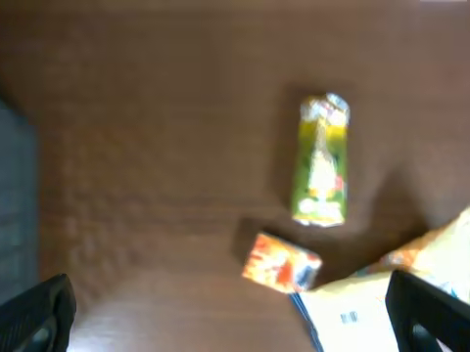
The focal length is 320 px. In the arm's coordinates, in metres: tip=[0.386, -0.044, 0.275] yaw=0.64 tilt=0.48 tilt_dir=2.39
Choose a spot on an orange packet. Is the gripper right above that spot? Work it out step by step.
Orange packet: pixel (281, 264)
Going straight down, the gripper lands at: (254, 208)
Error right in the picture ≈ 0.031 m
Error up in the picture ≈ -0.058 m
Picture right, in the arm's axes = (cos(yaw), sin(yaw)) = (cos(0.64), sin(0.64)) = (0.802, 0.597)
Picture up, in the arm's axes = (-sin(yaw), cos(yaw)) = (-0.597, 0.802)
Move = error right × picture right + error up × picture up = 0.031 × (0.802, 0.597) + (-0.058) × (-0.597, 0.802) = (0.059, -0.028) m
Goal = tip + move = (0.386, -0.044) + (0.059, -0.028) = (0.445, -0.072) m
Length of the move = √(0.059² + (-0.028)²) = 0.065 m
Lined up (within 0.02 m)? 0.065 ≥ 0.02, so no
